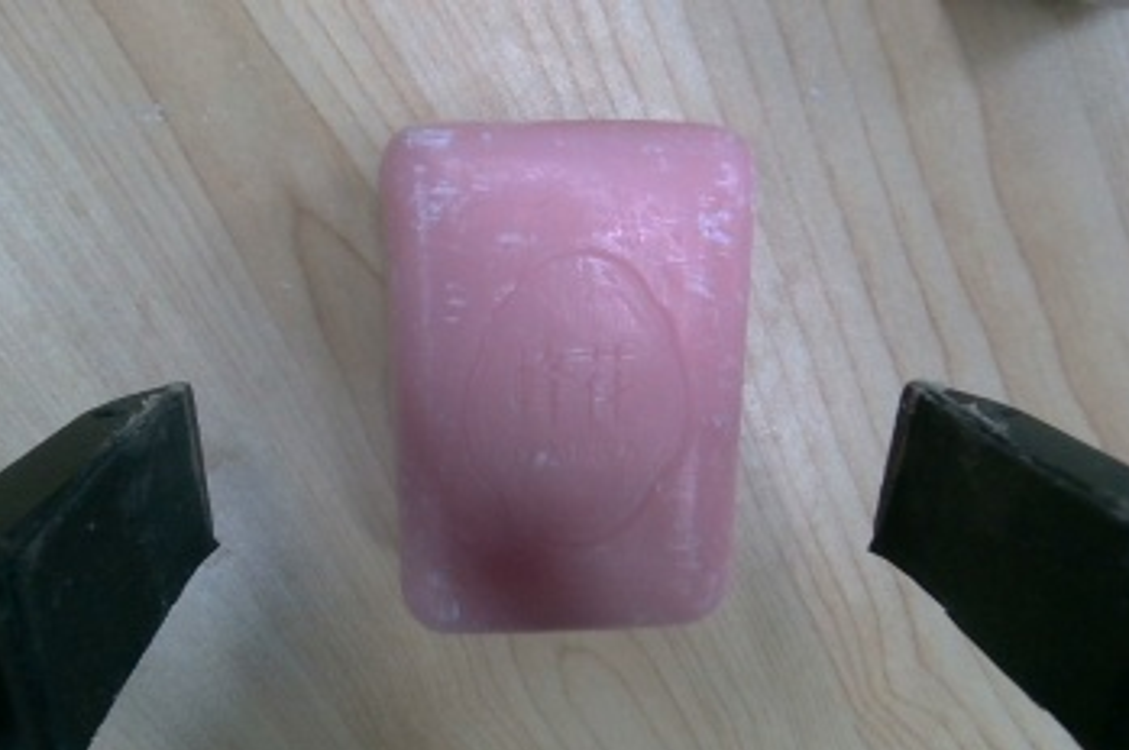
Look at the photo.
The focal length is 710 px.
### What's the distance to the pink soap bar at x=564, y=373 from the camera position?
9.7 centimetres

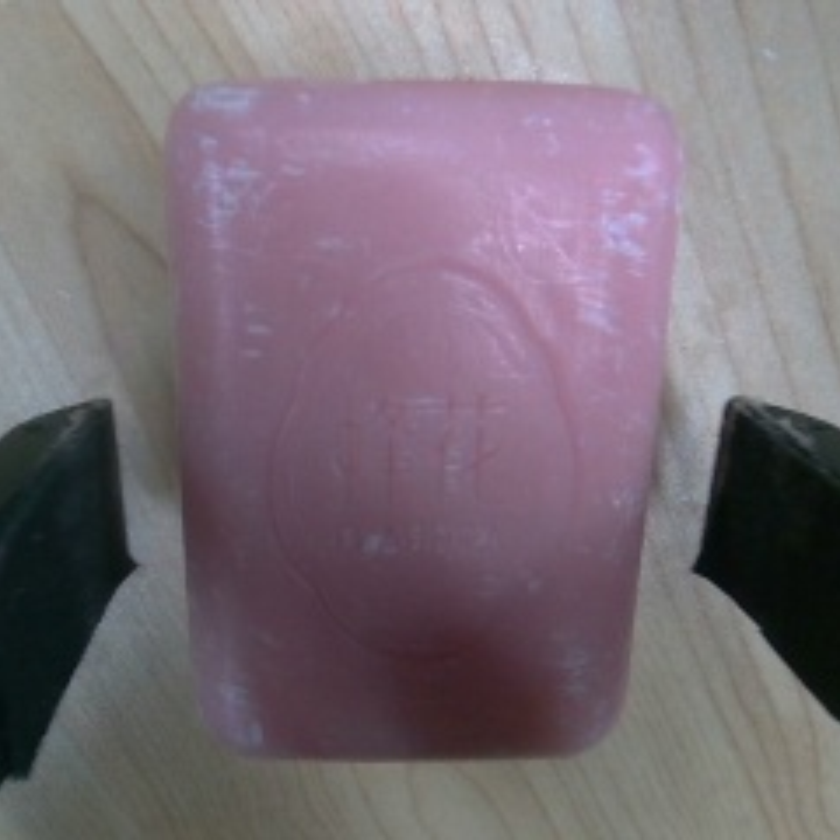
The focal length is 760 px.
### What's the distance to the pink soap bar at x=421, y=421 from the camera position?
7.6 centimetres

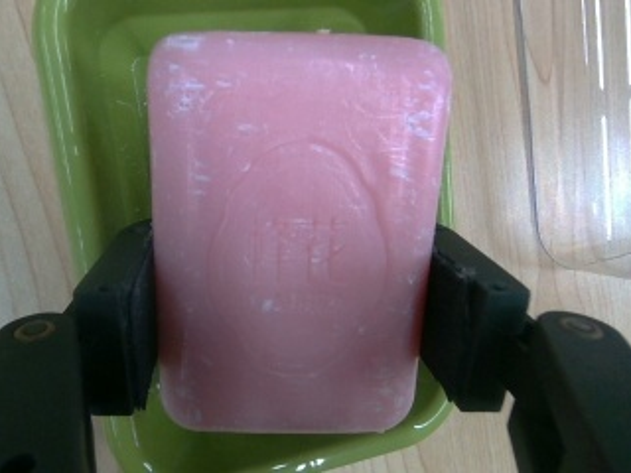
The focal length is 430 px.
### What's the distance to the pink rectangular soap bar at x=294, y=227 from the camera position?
6.8 centimetres

